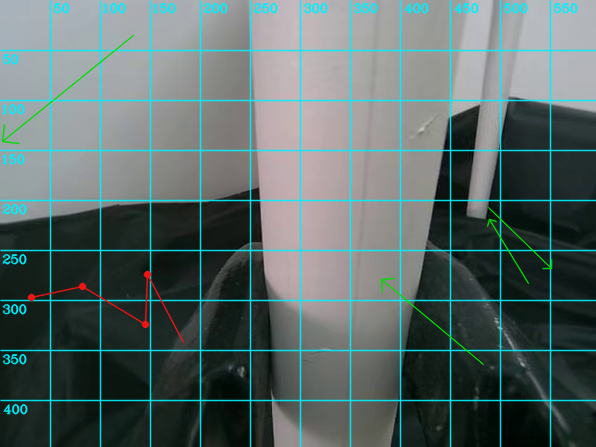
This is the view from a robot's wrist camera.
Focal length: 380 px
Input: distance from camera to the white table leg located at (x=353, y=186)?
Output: Close to 58 millimeters.
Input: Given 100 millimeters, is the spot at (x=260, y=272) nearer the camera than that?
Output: yes
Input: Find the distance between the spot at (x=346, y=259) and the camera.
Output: Roughly 62 millimeters from the viewpoint.
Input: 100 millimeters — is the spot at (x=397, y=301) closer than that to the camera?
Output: yes
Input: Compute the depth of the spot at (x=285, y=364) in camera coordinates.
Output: Around 74 millimeters.
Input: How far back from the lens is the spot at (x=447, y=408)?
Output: About 60 millimeters from the camera.
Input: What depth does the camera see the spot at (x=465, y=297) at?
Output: Around 65 millimeters.
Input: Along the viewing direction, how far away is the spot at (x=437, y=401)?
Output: About 63 millimeters from the camera.
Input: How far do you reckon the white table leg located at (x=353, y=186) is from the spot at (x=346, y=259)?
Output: ~12 millimeters
